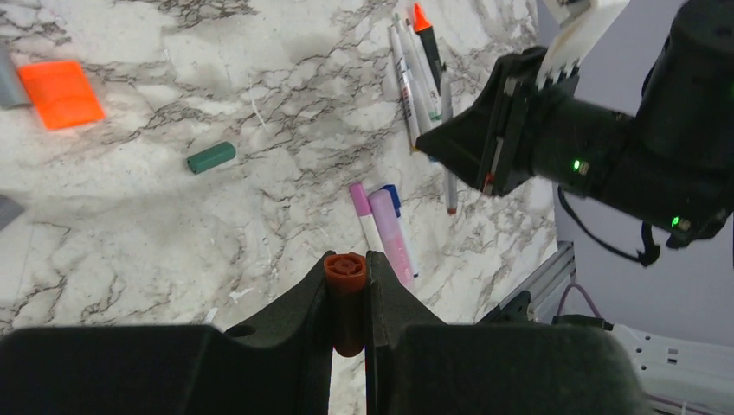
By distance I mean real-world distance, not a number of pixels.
The straight-line distance between the point at (250, 324) and the point at (679, 196) is 228 mm.
The point at (309, 59) sits 312 mm from the camera.
The z-distance from the camera to the point at (46, 382) is 31 mm.
In the comparison between the point at (679, 196) and the point at (506, 77), the closer to the camera is the point at (679, 196).
From the camera's viewpoint, the farther of the point at (454, 306) and the point at (250, 324) is the point at (454, 306).
The z-distance from the camera to the point at (659, 390) is 636 mm.
